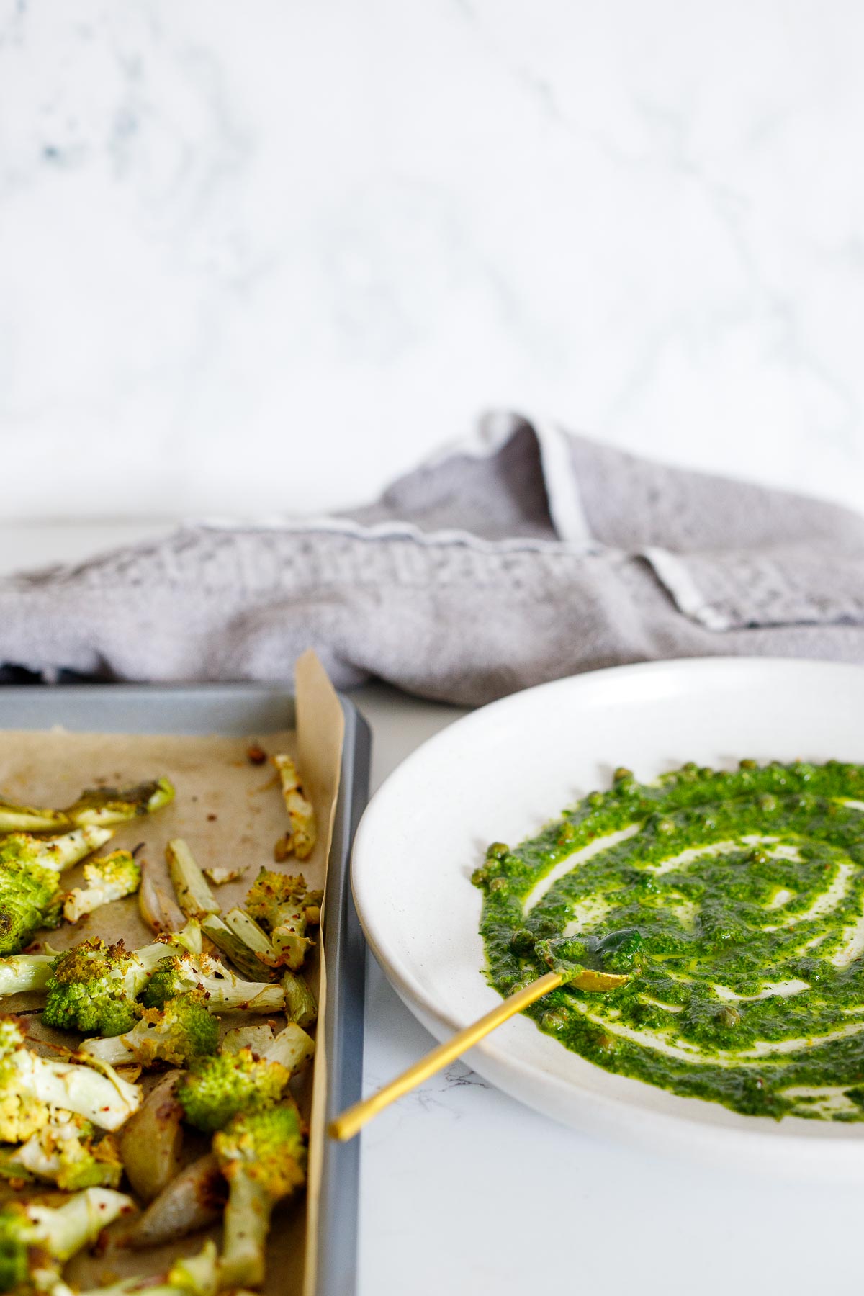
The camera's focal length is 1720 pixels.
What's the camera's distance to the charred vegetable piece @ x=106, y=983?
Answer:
65.4 centimeters.
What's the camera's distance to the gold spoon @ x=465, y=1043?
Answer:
56.4 centimeters.
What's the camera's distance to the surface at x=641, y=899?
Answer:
74.1 centimeters.
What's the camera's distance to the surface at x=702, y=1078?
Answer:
61.2 centimeters.
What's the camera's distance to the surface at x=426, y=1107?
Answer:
62.8 centimeters.
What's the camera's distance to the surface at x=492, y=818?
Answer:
79.8 centimeters.
